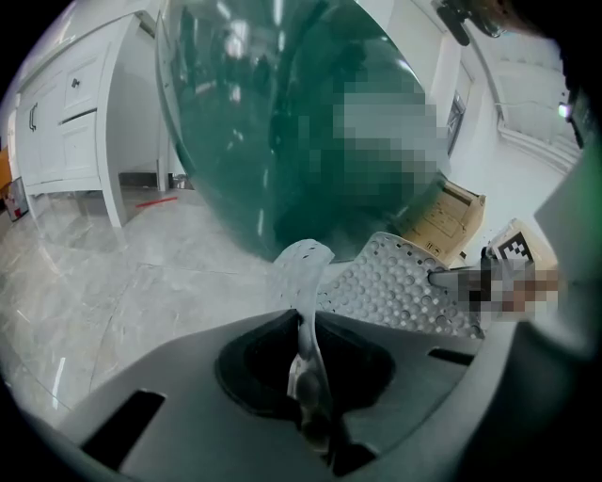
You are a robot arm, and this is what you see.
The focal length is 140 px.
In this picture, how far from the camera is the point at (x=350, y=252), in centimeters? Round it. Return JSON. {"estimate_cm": 49}
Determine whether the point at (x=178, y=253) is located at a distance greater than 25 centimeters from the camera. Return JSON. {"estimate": true}
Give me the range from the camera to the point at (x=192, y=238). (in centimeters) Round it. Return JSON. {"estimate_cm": 41}
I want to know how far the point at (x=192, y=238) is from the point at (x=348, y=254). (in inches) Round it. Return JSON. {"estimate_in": 21}
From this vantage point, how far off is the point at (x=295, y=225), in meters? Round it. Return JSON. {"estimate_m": 0.33}
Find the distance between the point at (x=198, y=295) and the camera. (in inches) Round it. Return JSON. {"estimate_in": 11}
